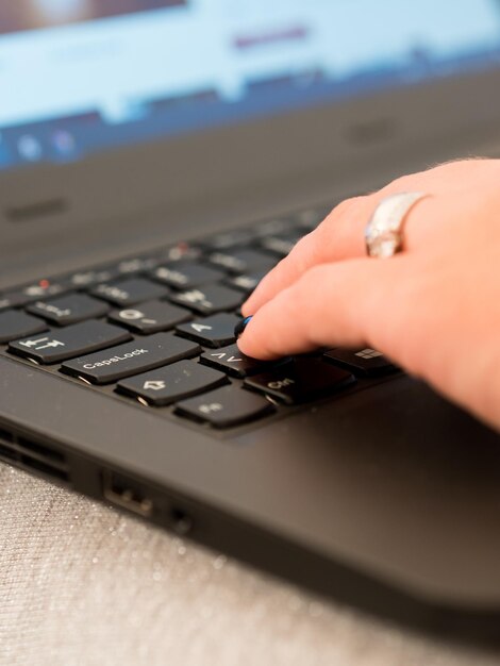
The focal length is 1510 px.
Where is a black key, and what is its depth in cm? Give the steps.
Position in the image: (131, 359)
Opposite edges: (64, 371), (197, 345)
Apparent size = √((197 - 64)² + (371 - 345)²) = 136 px
True size ≈ 2.9 cm
Distance = focal length · true size / apparent size = 1510 · 2.9 / 136 = 32.2 cm
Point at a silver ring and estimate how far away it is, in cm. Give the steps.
Position in the image: (389, 223)
Opposite edges: (371, 255), (407, 192)
Apparent size = √((407 - 371)² + (255 - 192)²) = 73 px
True size ≈ 1.5 cm
Distance = focal length · true size / apparent size = 1510 · 1.5 / 73 = 31.0 cm
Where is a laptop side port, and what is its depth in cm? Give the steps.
Position in the image: (126, 494)
Opposite edges: (102, 477), (151, 513)
Apparent size = √((151 - 102)² + (513 - 477)²) = 61 px
True size ≈ 1.1 cm
Distance = focal length · true size / apparent size = 1510 · 1.1 / 61 = 27.2 cm
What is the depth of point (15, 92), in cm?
40.8
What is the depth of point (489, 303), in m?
0.272
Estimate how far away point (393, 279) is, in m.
0.282
